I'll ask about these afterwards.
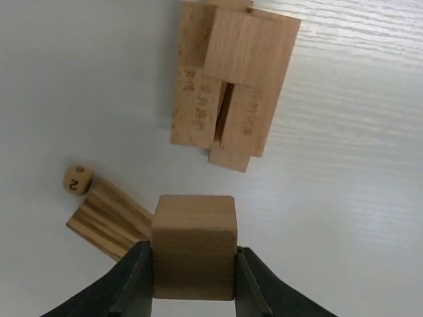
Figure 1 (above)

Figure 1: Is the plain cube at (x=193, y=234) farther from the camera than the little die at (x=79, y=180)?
No.
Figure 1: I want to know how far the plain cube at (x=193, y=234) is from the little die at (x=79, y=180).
0.147 meters.
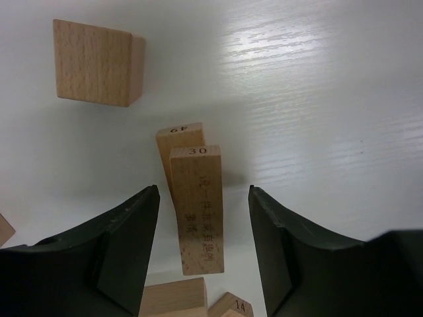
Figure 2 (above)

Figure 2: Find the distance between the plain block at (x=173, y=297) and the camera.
0.176 meters.
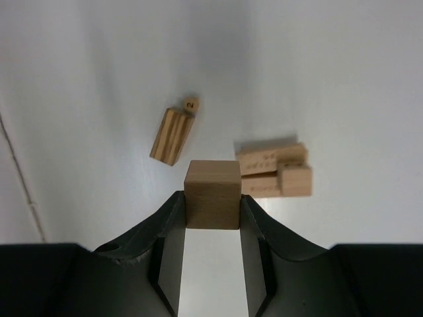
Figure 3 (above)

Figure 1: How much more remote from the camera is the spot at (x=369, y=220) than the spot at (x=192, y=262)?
0.136 meters.
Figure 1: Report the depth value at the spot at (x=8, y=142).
0.261 meters.
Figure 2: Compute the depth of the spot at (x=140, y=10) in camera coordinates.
0.122 meters.
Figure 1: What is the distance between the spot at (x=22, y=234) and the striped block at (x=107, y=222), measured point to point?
0.087 meters.
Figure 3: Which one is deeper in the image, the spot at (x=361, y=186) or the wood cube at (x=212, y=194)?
The spot at (x=361, y=186).
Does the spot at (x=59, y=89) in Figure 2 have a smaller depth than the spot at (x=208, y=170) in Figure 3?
Yes.
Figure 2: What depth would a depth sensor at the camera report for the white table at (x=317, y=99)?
0.143 meters.
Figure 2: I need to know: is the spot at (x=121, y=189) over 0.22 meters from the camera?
No.
